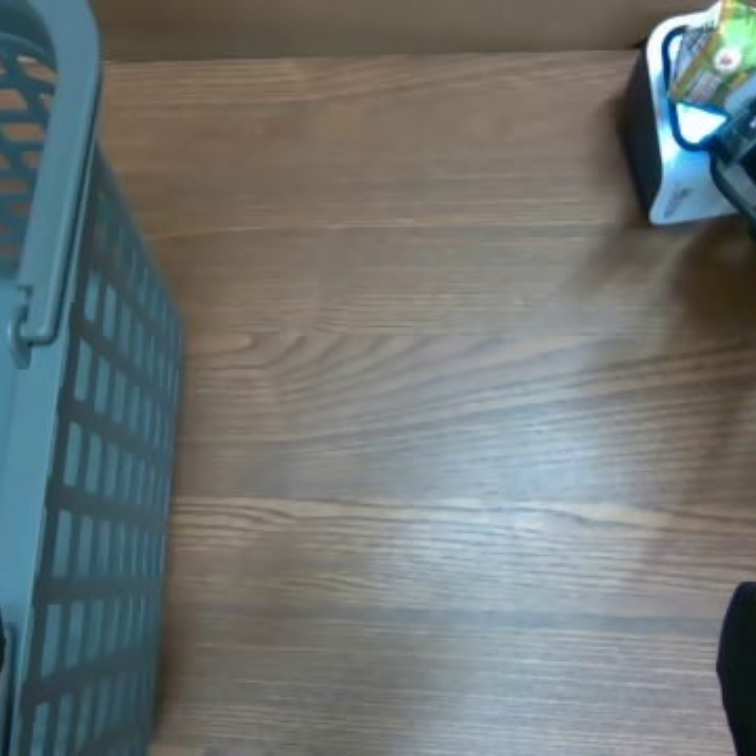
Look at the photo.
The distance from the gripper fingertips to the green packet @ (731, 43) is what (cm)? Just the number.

44.2

